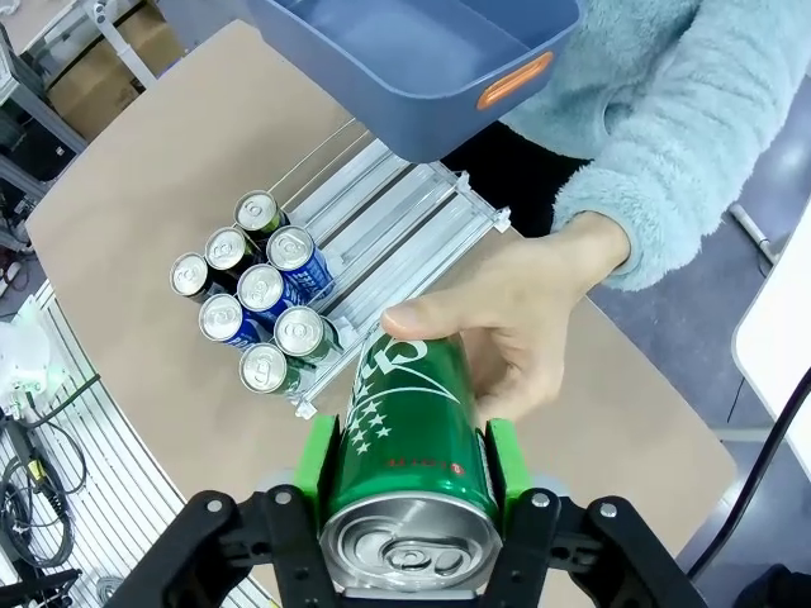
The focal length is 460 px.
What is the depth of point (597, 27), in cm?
36.7
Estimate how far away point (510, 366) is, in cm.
23.3
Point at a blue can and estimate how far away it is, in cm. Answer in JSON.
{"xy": [266, 294], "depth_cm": 46.5}
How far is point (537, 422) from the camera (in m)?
0.559
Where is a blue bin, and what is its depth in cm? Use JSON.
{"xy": [426, 70], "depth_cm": 38.5}
